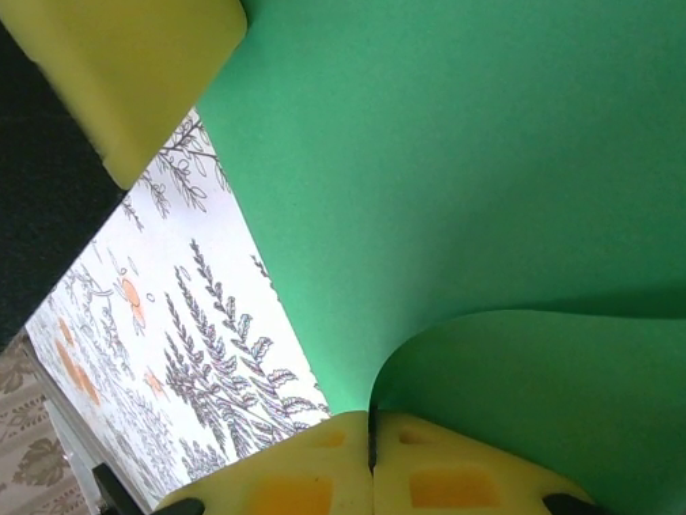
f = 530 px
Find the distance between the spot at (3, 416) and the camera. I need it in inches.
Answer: 23.5 inches
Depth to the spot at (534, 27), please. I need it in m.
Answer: 0.052 meters
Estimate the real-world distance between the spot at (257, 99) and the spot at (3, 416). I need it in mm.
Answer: 651 millimeters
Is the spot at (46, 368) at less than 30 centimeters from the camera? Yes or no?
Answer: no
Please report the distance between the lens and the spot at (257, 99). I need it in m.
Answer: 0.092 meters
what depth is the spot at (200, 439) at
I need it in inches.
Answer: 7.9 inches
